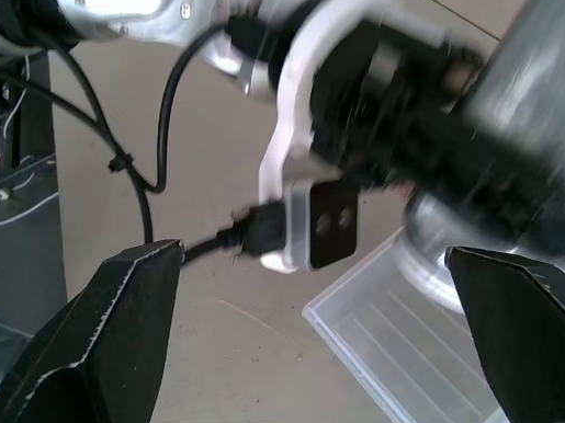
**Question:** Find the depth of the point at [524, 421]. (in cm) Round it. Answer in a sentence.
**Answer:** The depth is 8 cm.

**Question:** Which is further into the scene, the point at [509, 181] or the point at [490, 290]? Answer in a sentence.
**Answer:** My answer is the point at [509, 181].

**Question:** I'm trying to figure out if the point at [523, 342] or the point at [459, 354] is closer to the camera. Which? Tell me briefly.
**Answer:** Going with the point at [523, 342].

**Question:** Report the depth value at the point at [123, 331]. (in cm) Round it. Answer in a sentence.
**Answer:** It's 7 cm away.

**Question:** The point at [252, 319] — depth? (in cm) Round it. Tell me briefly.
**Answer:** Somewhere near 27 cm.

